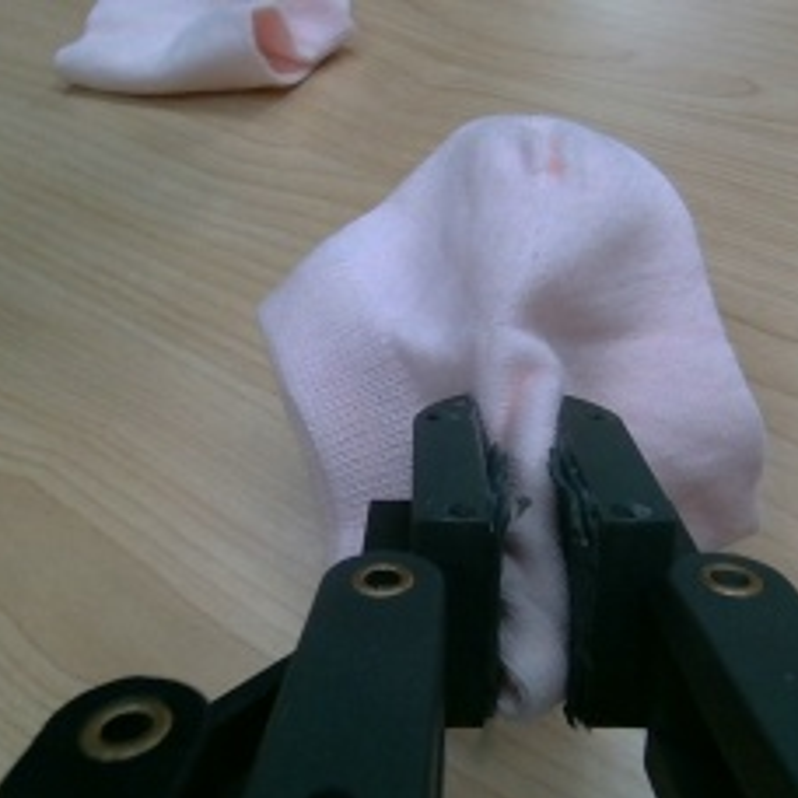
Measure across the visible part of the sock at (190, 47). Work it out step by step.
Actual size ≈ 9.3 cm
Opposite edges: (64, 47), (337, 47)
Apparent size = 337 - 64 = 273 px
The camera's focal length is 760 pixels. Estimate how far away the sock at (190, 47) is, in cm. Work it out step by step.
Depth = focal length · actual size / apparent size = 760 · 9.3 / 273 = 25.9 cm
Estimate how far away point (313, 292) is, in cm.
11.0
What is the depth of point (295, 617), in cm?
13.7
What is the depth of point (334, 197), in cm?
21.0
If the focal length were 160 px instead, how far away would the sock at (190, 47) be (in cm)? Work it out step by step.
Depth = focal length · actual size / apparent size = 160 · 9.3 / 273 = 5.5 cm
